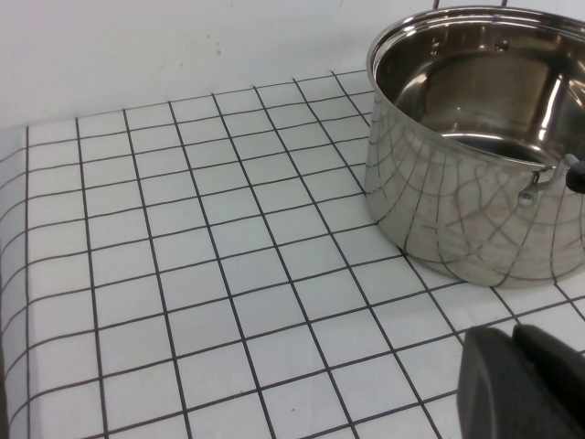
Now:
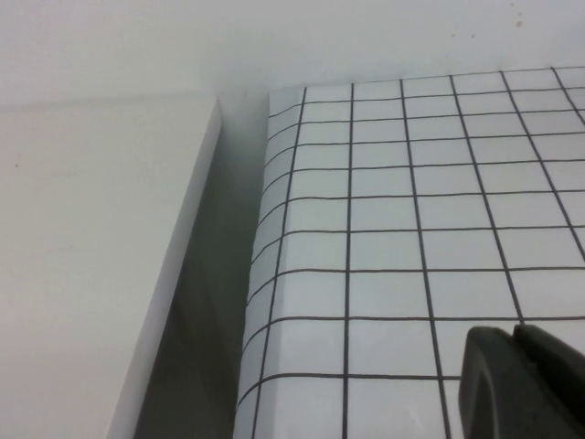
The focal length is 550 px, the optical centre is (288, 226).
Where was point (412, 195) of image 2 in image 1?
[148, 237]
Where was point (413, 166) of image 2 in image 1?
[146, 207]
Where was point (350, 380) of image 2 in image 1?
[111, 436]
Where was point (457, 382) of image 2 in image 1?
[200, 410]
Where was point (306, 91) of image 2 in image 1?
[29, 131]
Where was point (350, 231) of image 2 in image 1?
[94, 287]
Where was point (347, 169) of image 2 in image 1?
[84, 219]
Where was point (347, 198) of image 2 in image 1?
[87, 252]
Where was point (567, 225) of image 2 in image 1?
[273, 245]
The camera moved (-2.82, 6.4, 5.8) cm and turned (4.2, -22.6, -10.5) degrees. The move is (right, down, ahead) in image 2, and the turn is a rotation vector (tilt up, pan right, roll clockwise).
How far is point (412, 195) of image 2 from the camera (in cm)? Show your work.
In image 1: (148, 237)
Lens distortion: small
Without the rotation = (148, 237) rotated by (-4.2, 22.6, 10.5) degrees = (364, 272)
Parallax in y = 272 − 195 = 77 px
Pixels from centre = 272 − 226 = 46 px
Depth = (focal length × move down − pixels from centre × move ahead) ÷ parallax = (550 × 6.4 − 46 × 5.8) ÷ 77 = (3520 − 266.8) ÷ 77 = 3253.2 ÷ 77 = 42.2 cm
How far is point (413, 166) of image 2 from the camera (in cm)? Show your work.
In image 1: (146, 207)
Lens distortion: small
Without the rotation = (146, 207) rotated by (-4.2, 22.6, 10.5) degrees = (367, 242)
Parallax in y = 242 − 166 = 76 px
Pixels from centre = 242 − 226 = 16 px
Depth = (focal length × move down − pixels from centre × move ahead) ÷ parallax = (550 × 6.4 − 16 × 5.8) ÷ 76 = (3520 − 92.8) ÷ 76 = 3427.2 ÷ 76 = 45.1 cm
